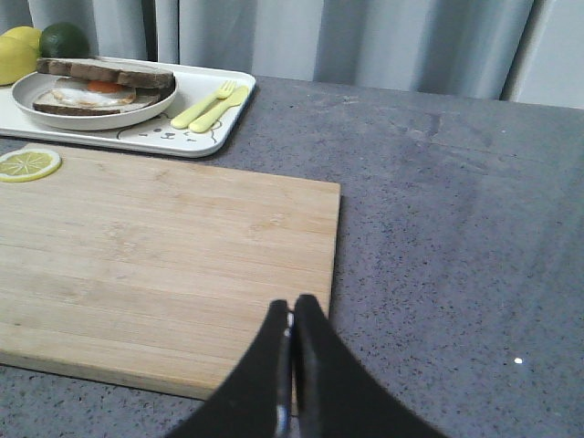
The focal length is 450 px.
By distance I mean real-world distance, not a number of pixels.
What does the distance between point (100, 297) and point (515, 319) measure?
29.5 cm

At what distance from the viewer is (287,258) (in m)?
0.346

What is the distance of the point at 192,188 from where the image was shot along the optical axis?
0.418 m

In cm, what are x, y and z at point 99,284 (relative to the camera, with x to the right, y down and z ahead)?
(-13.2, 5.2, 31.3)

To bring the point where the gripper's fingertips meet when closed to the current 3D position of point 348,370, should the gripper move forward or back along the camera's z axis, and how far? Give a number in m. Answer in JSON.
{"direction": "back", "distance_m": 0.038}

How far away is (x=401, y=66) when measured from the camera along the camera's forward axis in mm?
721

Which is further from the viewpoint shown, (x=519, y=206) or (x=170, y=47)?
(x=170, y=47)

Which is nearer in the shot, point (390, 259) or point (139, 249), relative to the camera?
point (139, 249)

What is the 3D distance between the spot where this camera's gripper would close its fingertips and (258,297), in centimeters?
19.9

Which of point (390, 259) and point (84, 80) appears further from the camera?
point (84, 80)

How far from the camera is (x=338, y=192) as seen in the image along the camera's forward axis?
42.7cm

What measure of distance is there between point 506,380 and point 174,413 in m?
0.207

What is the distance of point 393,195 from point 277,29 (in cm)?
39.4

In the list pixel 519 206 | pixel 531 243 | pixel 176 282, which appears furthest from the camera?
pixel 519 206

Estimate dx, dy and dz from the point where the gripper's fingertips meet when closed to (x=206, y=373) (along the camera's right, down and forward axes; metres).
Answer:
(-0.051, 0.064, 0.146)

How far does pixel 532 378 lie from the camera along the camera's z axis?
29.2cm

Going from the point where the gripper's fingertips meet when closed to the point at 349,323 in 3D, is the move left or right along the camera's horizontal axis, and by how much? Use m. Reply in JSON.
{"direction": "right", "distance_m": 0.039}

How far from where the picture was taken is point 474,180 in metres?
0.499

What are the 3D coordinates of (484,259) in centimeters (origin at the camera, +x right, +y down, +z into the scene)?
(16.7, 4.4, 38.6)

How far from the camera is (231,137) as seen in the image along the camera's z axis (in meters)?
0.544

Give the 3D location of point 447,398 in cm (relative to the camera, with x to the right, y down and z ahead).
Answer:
(9.7, 11.6, 27.7)

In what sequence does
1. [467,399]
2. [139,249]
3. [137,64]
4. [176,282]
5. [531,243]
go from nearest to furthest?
[467,399]
[176,282]
[139,249]
[531,243]
[137,64]

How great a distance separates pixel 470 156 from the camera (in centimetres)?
54.5

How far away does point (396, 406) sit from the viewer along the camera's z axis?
6.7 centimetres

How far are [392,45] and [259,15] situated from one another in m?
0.214

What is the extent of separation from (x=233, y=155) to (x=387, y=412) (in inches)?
17.94

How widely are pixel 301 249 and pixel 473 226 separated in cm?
17.7
